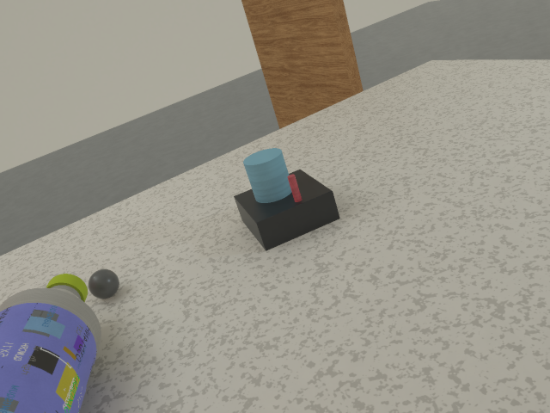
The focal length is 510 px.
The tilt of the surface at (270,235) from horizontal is 90 deg.
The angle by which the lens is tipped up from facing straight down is 66 deg.
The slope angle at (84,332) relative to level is 81 deg.
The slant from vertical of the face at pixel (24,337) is 61 deg.
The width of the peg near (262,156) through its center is 0.035 metres.
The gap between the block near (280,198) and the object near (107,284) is 0.122 metres.
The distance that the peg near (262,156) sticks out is 0.037 metres.
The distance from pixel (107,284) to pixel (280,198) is 0.162 metres.
